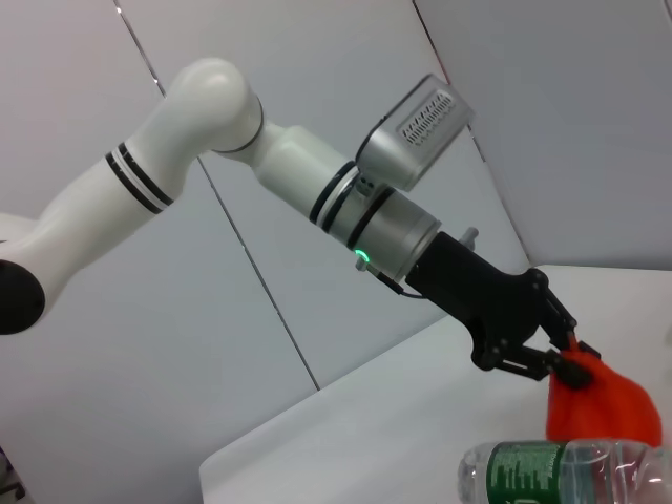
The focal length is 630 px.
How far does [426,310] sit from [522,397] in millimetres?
359

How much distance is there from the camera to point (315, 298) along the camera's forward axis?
3.047 feet

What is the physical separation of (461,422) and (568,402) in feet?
0.599

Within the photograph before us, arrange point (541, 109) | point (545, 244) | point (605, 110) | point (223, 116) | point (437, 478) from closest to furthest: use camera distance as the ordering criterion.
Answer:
point (223, 116) < point (437, 478) < point (605, 110) < point (541, 109) < point (545, 244)

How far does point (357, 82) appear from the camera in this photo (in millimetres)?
940

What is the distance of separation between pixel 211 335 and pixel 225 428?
0.441 ft

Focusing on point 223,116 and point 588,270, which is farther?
point 588,270

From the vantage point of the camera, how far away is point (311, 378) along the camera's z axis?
93.1cm

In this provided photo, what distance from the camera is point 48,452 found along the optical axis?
0.844 metres

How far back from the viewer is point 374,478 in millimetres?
613

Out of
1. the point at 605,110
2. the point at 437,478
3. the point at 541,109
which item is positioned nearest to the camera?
the point at 437,478

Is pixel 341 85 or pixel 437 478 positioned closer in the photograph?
pixel 437 478

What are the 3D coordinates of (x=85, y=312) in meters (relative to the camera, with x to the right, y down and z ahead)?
(-0.340, 0.078, 0.849)

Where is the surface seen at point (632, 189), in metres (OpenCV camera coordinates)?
(0.346, -0.077, 0.766)

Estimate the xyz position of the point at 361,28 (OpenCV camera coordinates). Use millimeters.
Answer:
(28, -331, 941)

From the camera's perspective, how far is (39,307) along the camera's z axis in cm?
47.2

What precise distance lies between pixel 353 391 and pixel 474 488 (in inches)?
17.10

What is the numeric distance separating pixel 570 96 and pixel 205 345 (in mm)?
580

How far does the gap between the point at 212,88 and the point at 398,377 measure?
0.487 m

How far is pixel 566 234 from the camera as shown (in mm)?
909

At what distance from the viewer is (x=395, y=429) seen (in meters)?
0.687

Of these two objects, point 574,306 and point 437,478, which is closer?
point 437,478

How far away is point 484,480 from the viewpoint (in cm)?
42.4
